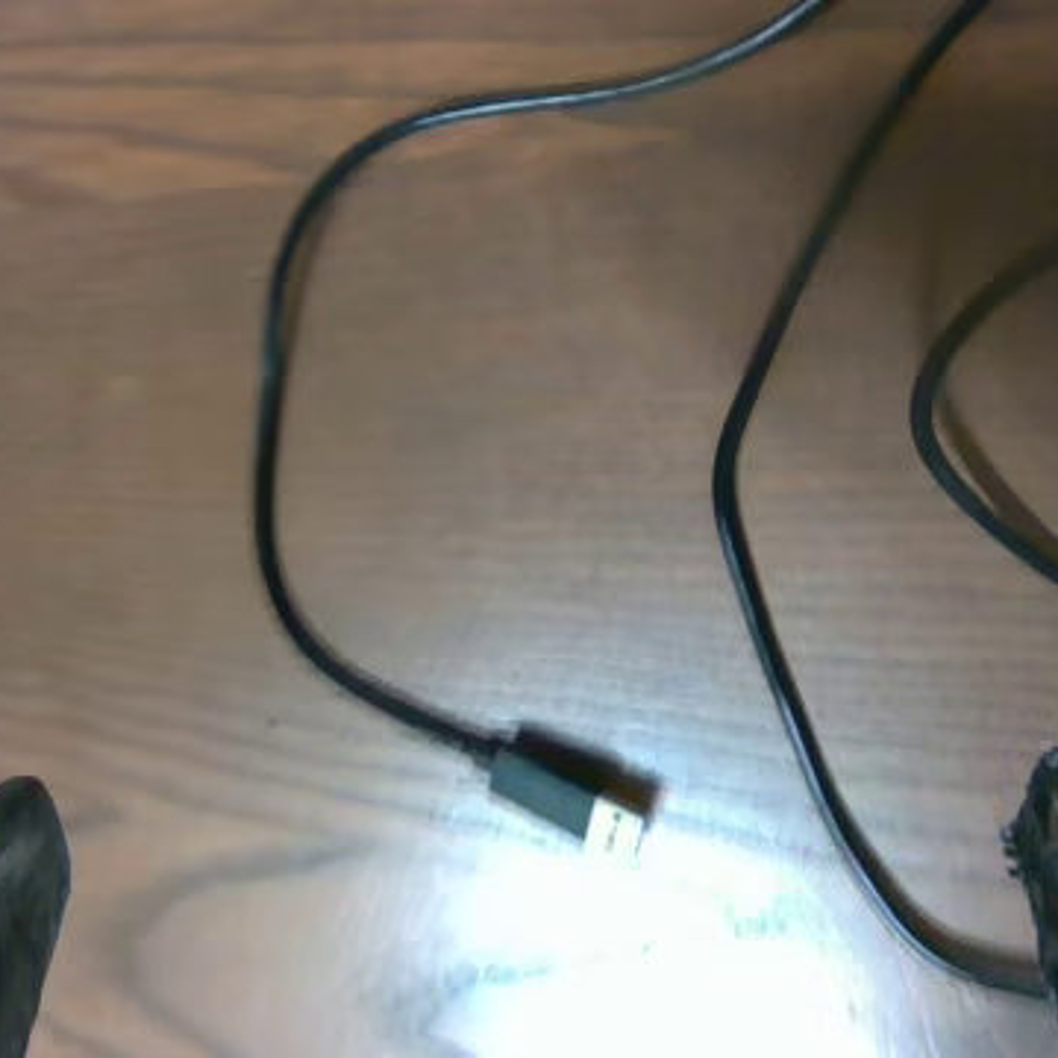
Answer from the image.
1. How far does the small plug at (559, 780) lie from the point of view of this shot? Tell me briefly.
In camera coordinates, the small plug at (559, 780) has a depth of 23.0 cm.
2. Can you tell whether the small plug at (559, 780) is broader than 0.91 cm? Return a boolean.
True
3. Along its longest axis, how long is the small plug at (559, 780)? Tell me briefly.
The maximum extent of the small plug at (559, 780) is roughly 3.9 cm.
